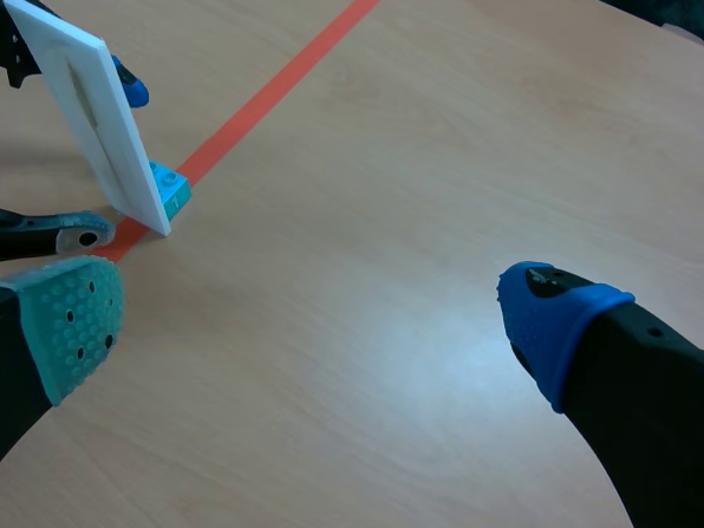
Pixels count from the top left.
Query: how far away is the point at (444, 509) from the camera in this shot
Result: Estimated at 10.2 inches.
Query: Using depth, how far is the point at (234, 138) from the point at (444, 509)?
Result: 11.8 inches or so.
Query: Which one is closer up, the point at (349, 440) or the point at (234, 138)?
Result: The point at (349, 440), I think.
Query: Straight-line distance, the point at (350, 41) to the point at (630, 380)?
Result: 16.8 inches or so.
